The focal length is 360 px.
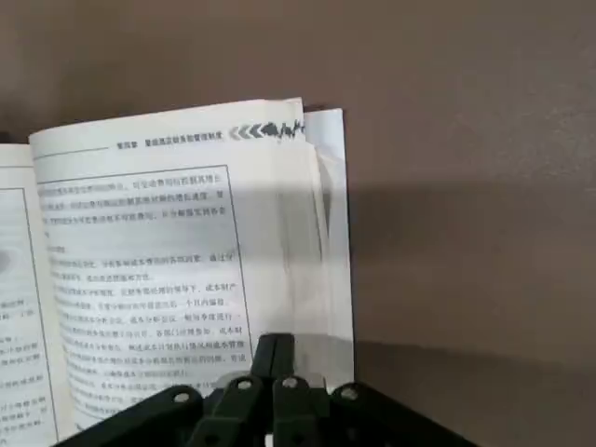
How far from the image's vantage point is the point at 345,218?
147 mm

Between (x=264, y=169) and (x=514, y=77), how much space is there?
9.4 centimetres

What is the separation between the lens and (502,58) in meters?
0.120

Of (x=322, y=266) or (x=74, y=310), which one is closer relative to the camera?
(x=322, y=266)

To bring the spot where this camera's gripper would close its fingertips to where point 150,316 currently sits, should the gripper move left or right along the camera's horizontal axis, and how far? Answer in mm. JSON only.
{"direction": "left", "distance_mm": 60}

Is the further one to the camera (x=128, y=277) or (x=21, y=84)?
(x=21, y=84)

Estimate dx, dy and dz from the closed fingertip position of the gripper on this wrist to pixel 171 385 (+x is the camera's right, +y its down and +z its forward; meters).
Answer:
(-0.051, 0.021, 0.013)

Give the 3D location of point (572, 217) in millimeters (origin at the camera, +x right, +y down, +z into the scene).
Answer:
(91, -3, 119)

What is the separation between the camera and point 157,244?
160 mm

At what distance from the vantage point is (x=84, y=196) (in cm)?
16.2

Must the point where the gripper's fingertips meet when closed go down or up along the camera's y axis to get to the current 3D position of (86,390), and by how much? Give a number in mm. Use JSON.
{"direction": "down", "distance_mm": 30}

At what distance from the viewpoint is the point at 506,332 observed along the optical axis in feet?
0.432

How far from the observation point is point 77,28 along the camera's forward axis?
191mm

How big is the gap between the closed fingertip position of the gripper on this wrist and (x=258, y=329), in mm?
13

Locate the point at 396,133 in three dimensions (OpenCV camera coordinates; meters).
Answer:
(0.037, -0.035, 0.137)

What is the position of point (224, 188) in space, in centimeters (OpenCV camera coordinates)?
(-3.0, -1.5, 14.8)

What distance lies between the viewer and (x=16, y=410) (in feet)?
0.622

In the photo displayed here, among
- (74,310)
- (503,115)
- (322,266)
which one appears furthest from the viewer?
(74,310)

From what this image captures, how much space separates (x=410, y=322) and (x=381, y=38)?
0.111 m

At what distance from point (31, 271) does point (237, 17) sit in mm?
162

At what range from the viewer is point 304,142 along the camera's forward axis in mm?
145

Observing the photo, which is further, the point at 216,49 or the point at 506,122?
the point at 216,49

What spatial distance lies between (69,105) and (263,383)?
0.618 feet

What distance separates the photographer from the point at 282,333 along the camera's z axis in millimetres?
150

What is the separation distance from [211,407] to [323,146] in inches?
3.94

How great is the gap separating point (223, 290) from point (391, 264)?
73mm

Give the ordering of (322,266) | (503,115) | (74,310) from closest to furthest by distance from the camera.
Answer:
(503,115), (322,266), (74,310)
